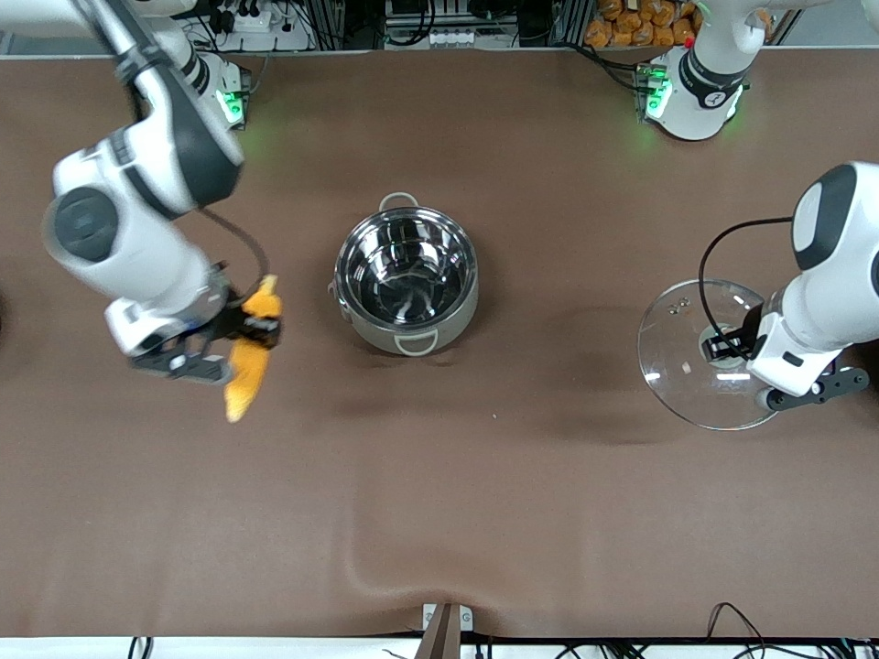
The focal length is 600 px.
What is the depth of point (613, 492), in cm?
101.5
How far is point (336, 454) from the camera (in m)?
1.050
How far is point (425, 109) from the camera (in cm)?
128.8
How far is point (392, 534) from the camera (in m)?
1.003
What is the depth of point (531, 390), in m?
1.078
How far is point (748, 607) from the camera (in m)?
0.950
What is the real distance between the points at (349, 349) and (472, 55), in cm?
71.6
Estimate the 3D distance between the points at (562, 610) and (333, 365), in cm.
56.3
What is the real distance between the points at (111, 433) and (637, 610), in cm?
94.1
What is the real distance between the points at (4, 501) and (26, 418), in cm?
14.3
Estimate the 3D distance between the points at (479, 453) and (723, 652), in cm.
48.5
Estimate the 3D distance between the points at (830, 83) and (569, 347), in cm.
85.1
